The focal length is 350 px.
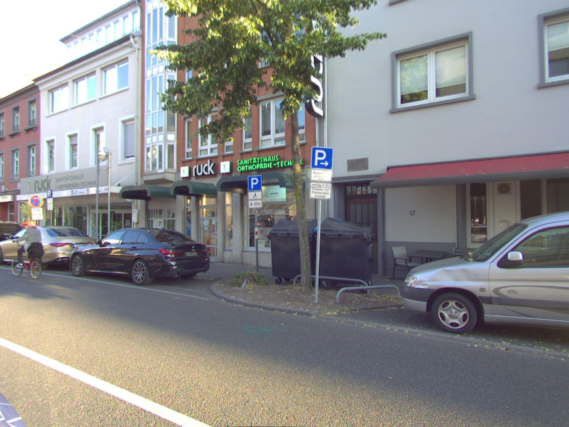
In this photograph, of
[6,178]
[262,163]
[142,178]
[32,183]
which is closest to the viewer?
[262,163]

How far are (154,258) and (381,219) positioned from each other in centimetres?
621

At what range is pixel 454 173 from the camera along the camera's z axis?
781cm

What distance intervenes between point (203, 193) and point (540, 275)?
10321 millimetres

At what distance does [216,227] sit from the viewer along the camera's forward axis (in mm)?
15907

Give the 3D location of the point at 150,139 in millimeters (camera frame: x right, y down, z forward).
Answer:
(-5730, -3060, 14869)

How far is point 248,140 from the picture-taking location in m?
12.9

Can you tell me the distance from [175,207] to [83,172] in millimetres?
5317

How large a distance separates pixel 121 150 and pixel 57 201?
5.38 m

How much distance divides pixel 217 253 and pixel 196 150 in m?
4.10

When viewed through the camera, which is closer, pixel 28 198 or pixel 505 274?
pixel 505 274

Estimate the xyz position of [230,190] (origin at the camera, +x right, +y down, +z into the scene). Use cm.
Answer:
(-185, -77, 1207)

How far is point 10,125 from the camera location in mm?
22987

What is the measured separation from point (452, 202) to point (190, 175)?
31.0 ft

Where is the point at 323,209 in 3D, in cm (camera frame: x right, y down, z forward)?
(120, -14, 1120)

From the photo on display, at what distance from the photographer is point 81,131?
18.5 meters

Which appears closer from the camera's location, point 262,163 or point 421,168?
point 421,168

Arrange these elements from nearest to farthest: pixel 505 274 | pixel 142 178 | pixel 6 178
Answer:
1. pixel 505 274
2. pixel 142 178
3. pixel 6 178

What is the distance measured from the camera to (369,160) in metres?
10.5

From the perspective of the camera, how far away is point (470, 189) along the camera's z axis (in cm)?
936

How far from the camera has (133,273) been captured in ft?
28.8

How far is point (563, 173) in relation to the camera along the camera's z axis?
672 centimetres

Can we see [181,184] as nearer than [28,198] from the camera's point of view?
Yes
